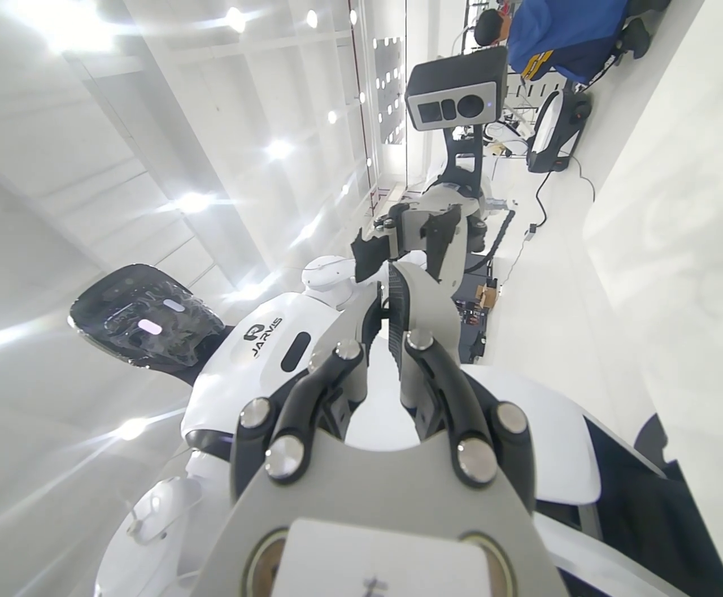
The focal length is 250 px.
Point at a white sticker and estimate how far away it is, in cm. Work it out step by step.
Location: (327, 560)
Opposite edges: (282, 557), (485, 557)
Apparent span = 485 - 282 = 203 px
True span ≈ 3.8 cm
Depth = focal length · true span / apparent span = 250 · 3.8 / 203 = 4.7 cm
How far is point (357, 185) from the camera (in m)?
7.064
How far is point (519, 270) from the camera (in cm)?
346.7
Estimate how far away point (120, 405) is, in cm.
313.1
